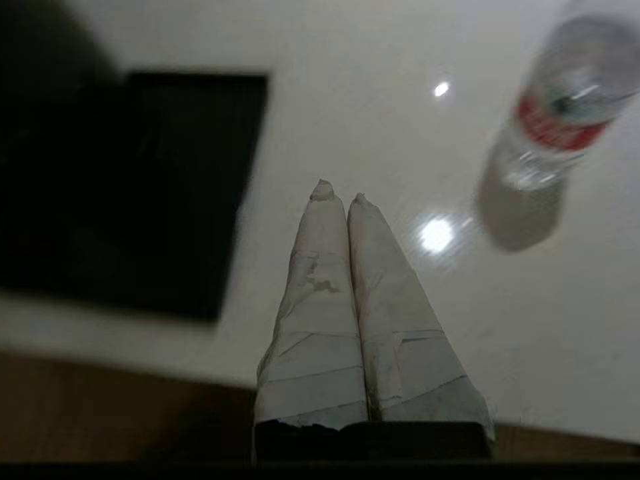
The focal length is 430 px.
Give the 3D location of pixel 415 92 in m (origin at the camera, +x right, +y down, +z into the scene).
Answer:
(0.089, -0.137, 0.402)

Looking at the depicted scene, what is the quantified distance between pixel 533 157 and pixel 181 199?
28.5 cm

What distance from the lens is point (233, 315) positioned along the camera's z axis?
34.8 centimetres

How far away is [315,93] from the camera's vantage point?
41.5 centimetres

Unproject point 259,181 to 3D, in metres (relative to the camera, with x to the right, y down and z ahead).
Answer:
(-0.054, -0.053, 0.388)

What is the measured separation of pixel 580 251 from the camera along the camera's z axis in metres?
0.332

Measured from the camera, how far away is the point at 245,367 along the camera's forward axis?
333 mm

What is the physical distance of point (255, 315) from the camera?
34.6 centimetres

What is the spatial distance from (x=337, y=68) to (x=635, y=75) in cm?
25.8

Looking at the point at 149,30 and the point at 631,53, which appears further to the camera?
the point at 149,30

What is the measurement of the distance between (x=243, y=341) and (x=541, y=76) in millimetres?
272

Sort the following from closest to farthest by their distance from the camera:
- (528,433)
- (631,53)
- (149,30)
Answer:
(631,53), (528,433), (149,30)

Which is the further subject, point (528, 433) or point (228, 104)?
point (228, 104)

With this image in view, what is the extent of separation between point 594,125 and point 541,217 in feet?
0.330

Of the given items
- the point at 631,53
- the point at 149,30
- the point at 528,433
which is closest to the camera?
the point at 631,53

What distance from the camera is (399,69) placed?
1.357 feet

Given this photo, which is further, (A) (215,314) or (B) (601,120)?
(A) (215,314)

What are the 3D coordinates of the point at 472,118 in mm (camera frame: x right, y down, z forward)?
(135, -108, 385)

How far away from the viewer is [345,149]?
1.277ft

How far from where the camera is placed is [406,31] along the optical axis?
43.0 centimetres

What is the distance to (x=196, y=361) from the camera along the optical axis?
1.111 ft

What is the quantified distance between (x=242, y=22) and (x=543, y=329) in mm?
415

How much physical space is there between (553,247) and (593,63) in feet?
0.497
